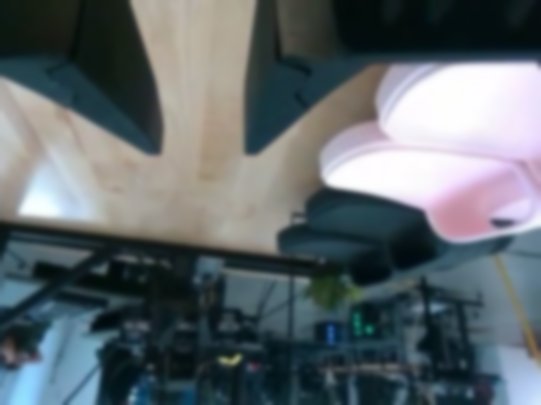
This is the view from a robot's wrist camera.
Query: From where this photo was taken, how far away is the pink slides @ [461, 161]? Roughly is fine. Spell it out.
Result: Twenty-seven centimetres
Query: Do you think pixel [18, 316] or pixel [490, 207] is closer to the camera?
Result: Pixel [490, 207]
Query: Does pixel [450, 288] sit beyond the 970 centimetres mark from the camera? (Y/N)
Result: N
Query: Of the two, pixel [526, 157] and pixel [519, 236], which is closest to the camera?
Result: Pixel [526, 157]
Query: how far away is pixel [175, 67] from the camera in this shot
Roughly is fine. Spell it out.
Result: Twenty-nine centimetres
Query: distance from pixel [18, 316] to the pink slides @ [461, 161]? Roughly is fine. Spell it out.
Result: Seventy-four centimetres
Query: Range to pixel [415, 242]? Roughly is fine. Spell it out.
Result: Forty centimetres
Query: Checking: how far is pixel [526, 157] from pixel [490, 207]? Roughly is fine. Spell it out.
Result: Five centimetres
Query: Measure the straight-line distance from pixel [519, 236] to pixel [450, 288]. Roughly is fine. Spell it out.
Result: One hundred sixty-one centimetres
